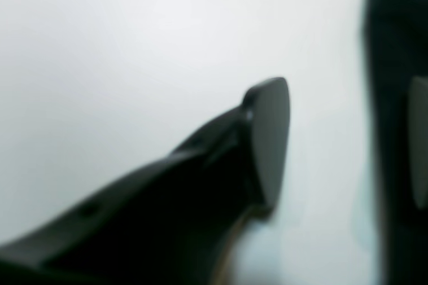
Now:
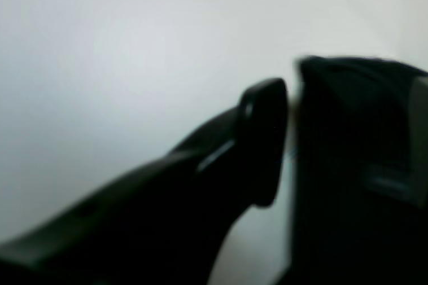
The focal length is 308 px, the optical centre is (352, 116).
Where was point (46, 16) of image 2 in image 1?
out of view
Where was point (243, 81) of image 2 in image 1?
out of view
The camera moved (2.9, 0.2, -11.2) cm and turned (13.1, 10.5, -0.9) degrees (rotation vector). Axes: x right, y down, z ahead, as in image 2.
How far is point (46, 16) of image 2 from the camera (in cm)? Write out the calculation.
Match in image 1: out of view, so can't triangulate
Depth ~ 17.7 cm
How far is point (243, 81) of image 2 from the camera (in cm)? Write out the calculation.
Match in image 1: out of view, so can't triangulate
Depth ~ 23.0 cm
